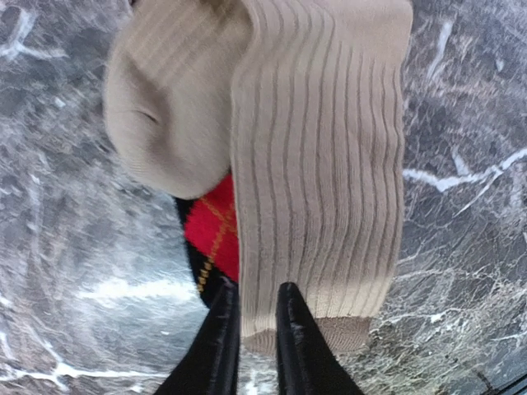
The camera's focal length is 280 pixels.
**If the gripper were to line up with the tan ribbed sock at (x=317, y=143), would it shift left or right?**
right

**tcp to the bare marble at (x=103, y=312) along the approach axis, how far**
about 2.5 centimeters

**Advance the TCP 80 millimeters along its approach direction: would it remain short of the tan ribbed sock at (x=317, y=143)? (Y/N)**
N

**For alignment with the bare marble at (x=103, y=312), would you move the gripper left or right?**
left

